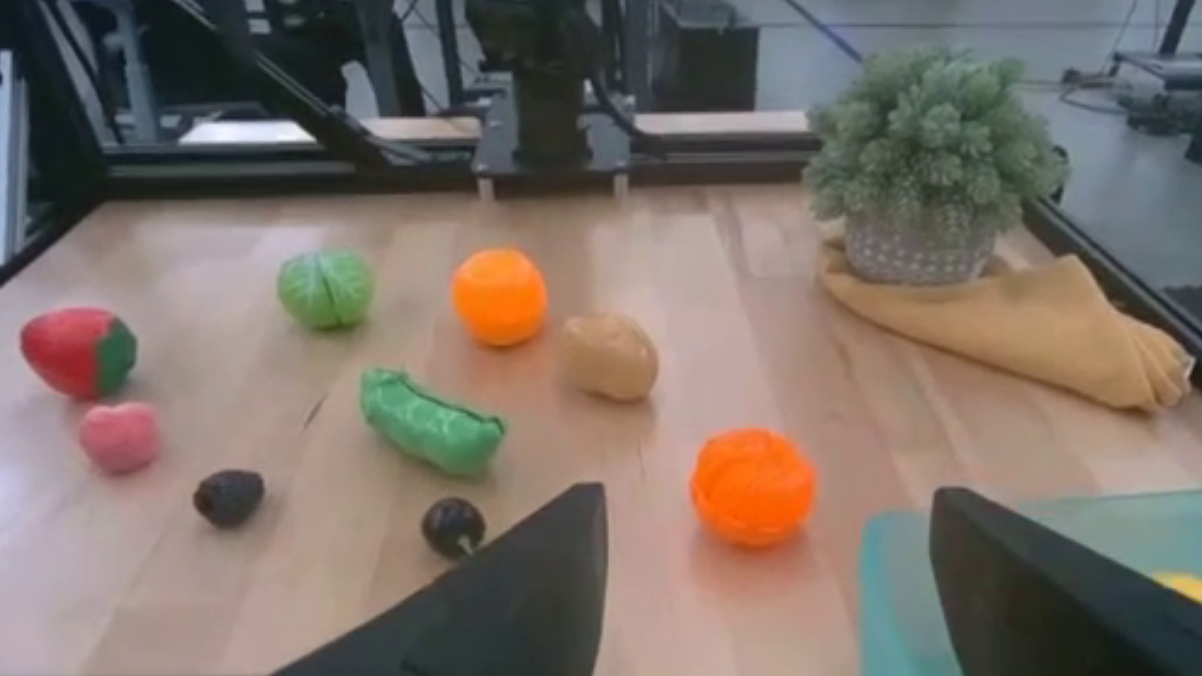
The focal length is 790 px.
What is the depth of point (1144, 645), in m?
0.065
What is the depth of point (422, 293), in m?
0.505
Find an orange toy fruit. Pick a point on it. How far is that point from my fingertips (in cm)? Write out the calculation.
Where the fingertips would meet: pixel (779, 531), depth ≈ 10.9 cm
Orange toy fruit: pixel (750, 485), depth ≈ 32.3 cm
Ahead = object depth − fingertip depth = 32.3 − 10.9 = 21.4 cm
Right of the fingertips ≈ 0.9 cm
Down from the fingertips ≈ 1.8 cm
Straight-line distance = √(ahead² + right² + down²) = √(21.4² + 0.9² + 1.8²) = 21.5 cm
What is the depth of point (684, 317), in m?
0.492
